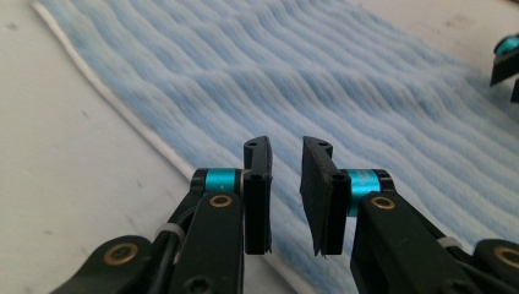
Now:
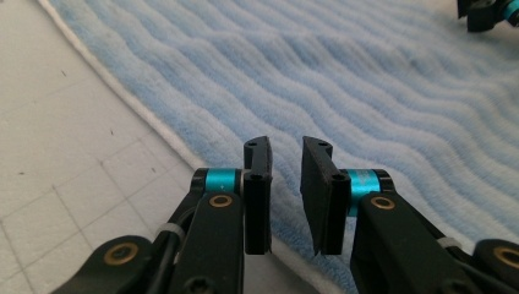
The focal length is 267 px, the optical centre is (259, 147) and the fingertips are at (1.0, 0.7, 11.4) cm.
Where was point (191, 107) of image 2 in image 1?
[212, 145]
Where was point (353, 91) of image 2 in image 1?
[366, 129]
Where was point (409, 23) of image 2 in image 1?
[414, 60]
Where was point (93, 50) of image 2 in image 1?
[106, 82]
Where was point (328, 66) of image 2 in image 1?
[343, 105]
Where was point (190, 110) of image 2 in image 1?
[211, 149]
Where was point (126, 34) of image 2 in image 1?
[141, 66]
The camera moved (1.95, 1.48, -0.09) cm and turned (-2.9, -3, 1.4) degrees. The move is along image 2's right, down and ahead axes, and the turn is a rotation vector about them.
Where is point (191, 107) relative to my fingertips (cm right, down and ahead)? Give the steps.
In image 1: (212, 145)
Lens distortion: small
With the camera's turn undone = (212, 145) rotated by (2.9, 3, -1.4) degrees = (226, 133)
Shift in x = 226 - 191 = 35 px
Pixels from centre = 226 - 259 = -33 px
Depth = (focal length × move right - pixels from centre × move ahead) / shift = (267 × 1.95 - (-33) × (-0.09)) / 35 = (520.65 - 2.97) / 35 = 517.68 / 35 = 14.8 cm
Right of the camera = (x - centre x) × depth / focal length = (191 - 259) × 14.8 / 267 = -3.8 cm
Down from the camera = (y - centre y) × depth / focal length = (107 - 147) × 14.8 / 267 = -2.2 cm
Offset = (right, down, depth) - fingertips = (-3.8, -2.2, 14.8) - (1.0, 0.7, 11.4) = (-4.8, -2.9, 3.4) cm
Between the fingers? no
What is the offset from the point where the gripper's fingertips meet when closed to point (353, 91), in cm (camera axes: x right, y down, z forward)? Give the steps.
In image 1: (366, 129)
Lens distortion: small
With the camera's turn undone = (366, 129) rotated by (2.9, 3, -1.4) degrees = (383, 112)
Shift in x = 383 - 353 = 30 px
Pixels from centre = 383 - 259 = 124 px
Depth = (focal length × move right - pixels from centre × move ahead) / shift = (267 × 1.95 - 124 × (-0.09)) / 30 = (520.65 - (-11.16)) / 30 = 531.81 / 30 = 17.7 cm
Right of the camera = (x - centre x) × depth / focal length = (353 - 259) × 17.7 / 267 = 6.2 cm
Down from the camera = (y - centre y) × depth / focal length = (91 - 147) × 17.7 / 267 = -3.7 cm
Offset = (right, down, depth) - fingertips = (6.2, -3.7, 17.7) - (1.0, 0.7, 11.4) = (5.2, -4.4, 6.3) cm
Between the fingers? no
